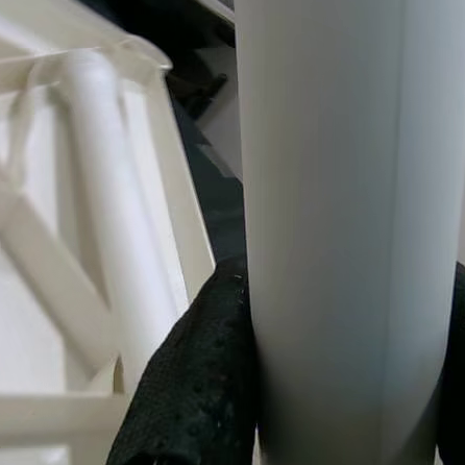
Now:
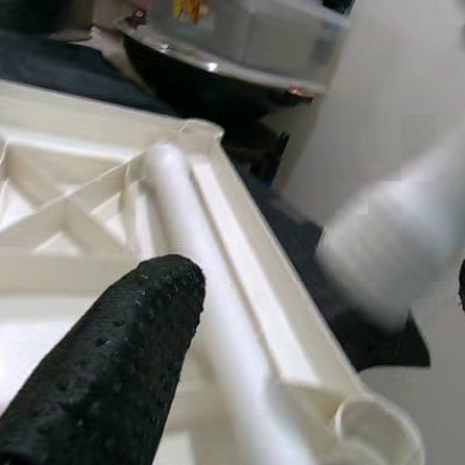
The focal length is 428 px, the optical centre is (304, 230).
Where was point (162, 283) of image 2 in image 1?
on the gripper
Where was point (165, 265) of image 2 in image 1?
on the gripper
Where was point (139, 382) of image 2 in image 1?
on the gripper
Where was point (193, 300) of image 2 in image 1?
on the gripper
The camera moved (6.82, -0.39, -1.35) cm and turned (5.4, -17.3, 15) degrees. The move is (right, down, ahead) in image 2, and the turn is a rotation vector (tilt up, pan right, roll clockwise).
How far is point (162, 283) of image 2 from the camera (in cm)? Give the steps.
Match in image 1: it moves with the camera, so can't triangulate
Depth ≈ 8.2 cm
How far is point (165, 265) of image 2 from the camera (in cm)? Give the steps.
Match in image 1: it moves with the camera, so can't triangulate
Depth ≈ 9.2 cm
